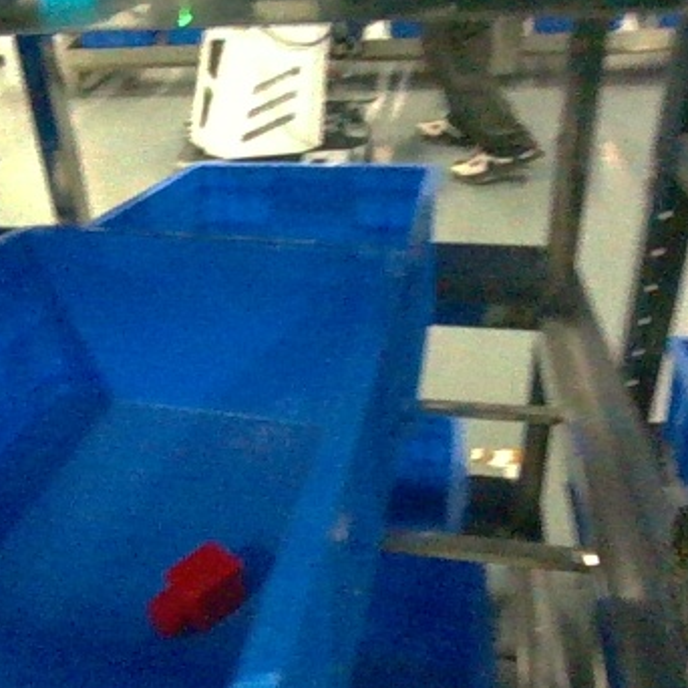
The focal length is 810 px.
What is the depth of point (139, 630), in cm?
48.9
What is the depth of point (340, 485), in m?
0.353
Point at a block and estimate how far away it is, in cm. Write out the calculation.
Position in the image: (198, 590)
Edge pixels: (158, 633), (237, 555)
Size in the image = √((237 − 158)² + (633 − 555)²) = 111 px
Actual size ≈ 6.4 cm
Distance from the camera = focal length × actual size / size in the image = 810 × 6.4 / 111 = 46.7 cm
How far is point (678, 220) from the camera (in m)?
0.917
